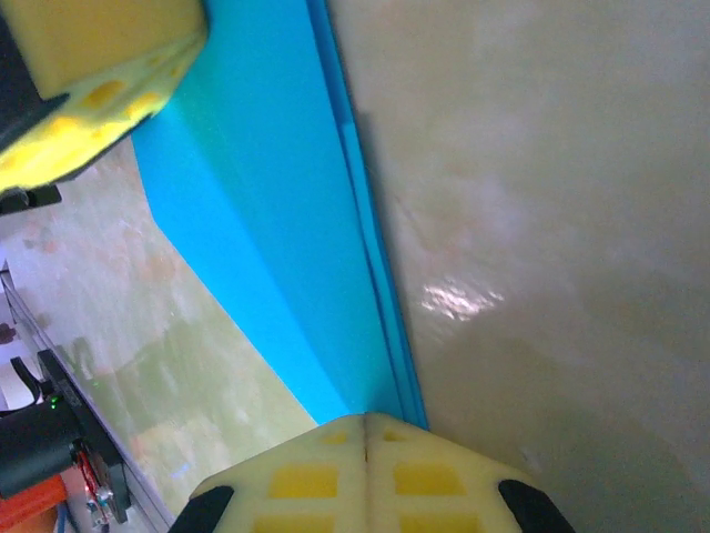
quick q: point <34, 295> under 200 mm from the cam? Answer yes or no. -> no
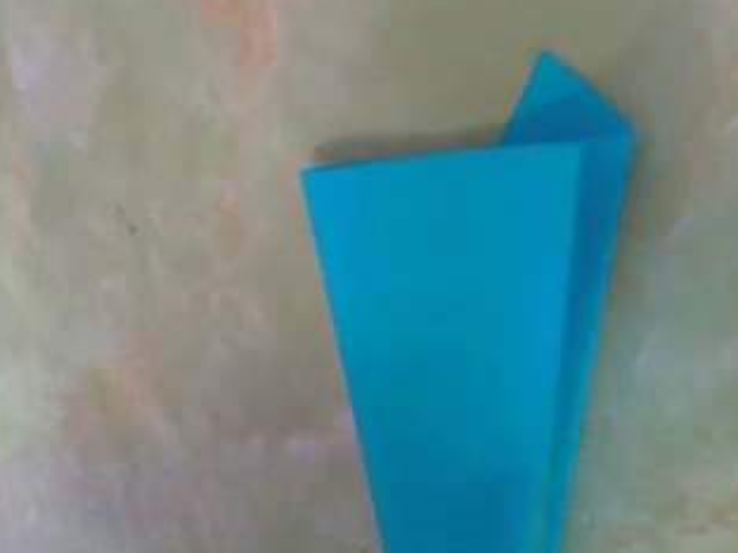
quick q: point <656, 450> under 210 mm from the cam? Answer yes or no. -> yes
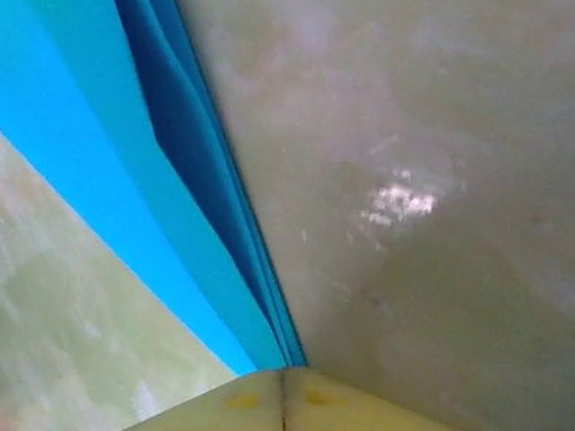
quick q: point <82, 299> under 400 mm from the cam? Answer yes or no. -> yes
